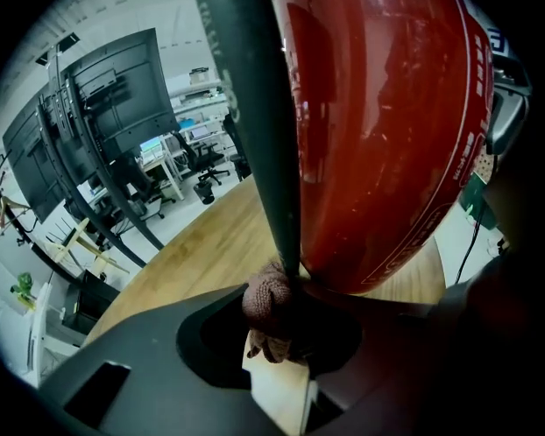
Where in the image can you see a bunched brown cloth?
(270, 310)

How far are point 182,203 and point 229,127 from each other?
1.354 metres

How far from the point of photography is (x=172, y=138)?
2134 mm

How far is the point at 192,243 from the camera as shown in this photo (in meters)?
0.269

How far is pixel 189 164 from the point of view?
5.773 feet

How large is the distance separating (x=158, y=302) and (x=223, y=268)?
0.146 meters

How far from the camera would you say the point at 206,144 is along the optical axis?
2.121 metres

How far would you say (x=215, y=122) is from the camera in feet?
7.747

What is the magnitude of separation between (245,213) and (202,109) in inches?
160.29

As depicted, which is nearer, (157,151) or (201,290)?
(201,290)

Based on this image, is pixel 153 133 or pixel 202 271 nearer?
pixel 202 271

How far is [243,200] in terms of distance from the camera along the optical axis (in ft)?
1.217

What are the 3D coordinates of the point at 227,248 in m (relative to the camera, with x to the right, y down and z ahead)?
(-0.091, 0.062, 0.255)

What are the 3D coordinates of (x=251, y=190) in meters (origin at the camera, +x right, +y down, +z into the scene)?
(-0.065, -0.088, 0.408)

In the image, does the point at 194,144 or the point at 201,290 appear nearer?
the point at 201,290

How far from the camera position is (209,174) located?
211.4 cm

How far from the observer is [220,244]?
26.3cm

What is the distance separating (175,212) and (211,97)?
2526 millimetres
